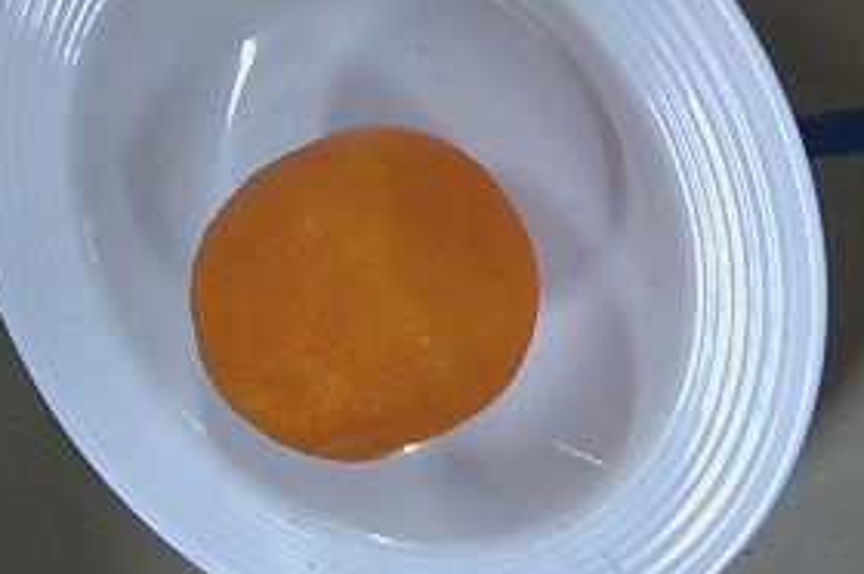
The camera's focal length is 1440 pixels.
| depth of the orange | 288 mm |
| width of the orange | 76 mm |
